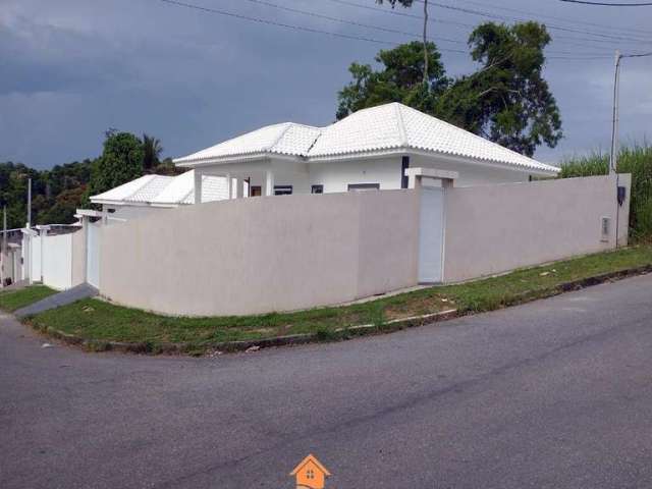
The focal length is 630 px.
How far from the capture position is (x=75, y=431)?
19.5ft

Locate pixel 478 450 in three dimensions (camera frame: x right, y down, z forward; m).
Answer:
(1.19, 1.61, 4.95)

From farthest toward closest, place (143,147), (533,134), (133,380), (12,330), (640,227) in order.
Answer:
1. (143,147)
2. (533,134)
3. (640,227)
4. (12,330)
5. (133,380)

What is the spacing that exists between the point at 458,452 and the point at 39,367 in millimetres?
6749

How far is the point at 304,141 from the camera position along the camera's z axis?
729 inches

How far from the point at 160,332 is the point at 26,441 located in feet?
16.4

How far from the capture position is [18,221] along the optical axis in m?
50.8

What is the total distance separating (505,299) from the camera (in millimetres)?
10789

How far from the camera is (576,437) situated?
17.0ft

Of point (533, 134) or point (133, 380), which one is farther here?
point (533, 134)

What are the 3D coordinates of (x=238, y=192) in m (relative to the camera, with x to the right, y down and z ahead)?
(-2.88, -1.73, 20.94)

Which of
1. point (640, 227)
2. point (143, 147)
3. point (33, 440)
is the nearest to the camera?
point (33, 440)

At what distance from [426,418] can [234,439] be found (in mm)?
1725

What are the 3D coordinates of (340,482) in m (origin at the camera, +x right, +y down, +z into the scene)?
(0.11, 1.70, 4.52)

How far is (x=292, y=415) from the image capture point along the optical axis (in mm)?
6039

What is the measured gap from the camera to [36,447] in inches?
218

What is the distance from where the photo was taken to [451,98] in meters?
34.5

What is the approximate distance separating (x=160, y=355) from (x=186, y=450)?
4607 millimetres

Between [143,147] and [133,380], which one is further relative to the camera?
[143,147]

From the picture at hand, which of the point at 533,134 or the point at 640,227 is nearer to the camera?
the point at 640,227

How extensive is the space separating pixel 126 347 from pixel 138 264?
3954 mm

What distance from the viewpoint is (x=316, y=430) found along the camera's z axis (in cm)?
559

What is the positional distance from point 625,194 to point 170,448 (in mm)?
14524
